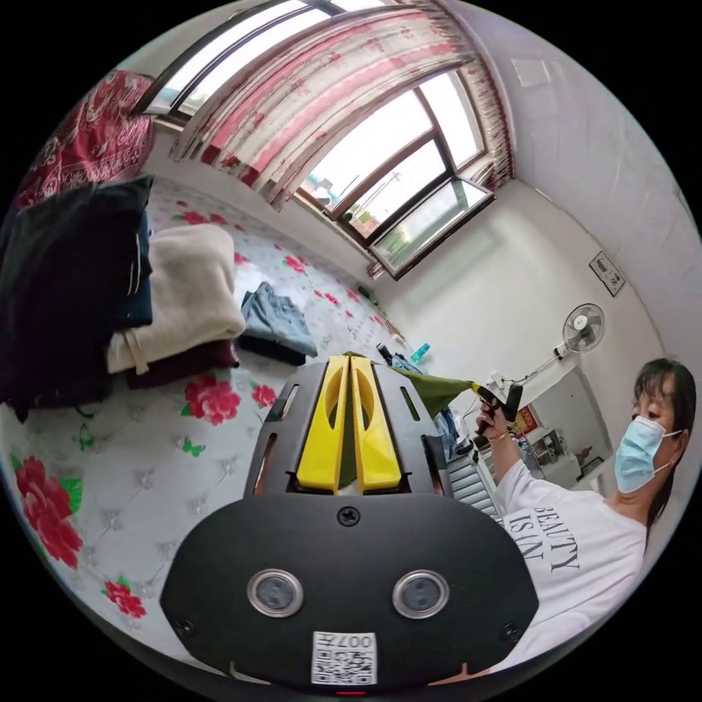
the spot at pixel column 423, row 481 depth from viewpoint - 0.06 m
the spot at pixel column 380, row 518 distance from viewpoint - 0.05 m
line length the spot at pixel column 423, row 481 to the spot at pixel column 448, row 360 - 2.17 m
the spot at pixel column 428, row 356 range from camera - 2.14 m
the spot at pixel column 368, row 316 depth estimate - 1.95 m
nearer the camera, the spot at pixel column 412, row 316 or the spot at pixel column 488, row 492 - the spot at pixel column 488, row 492
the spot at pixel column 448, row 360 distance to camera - 2.00 m
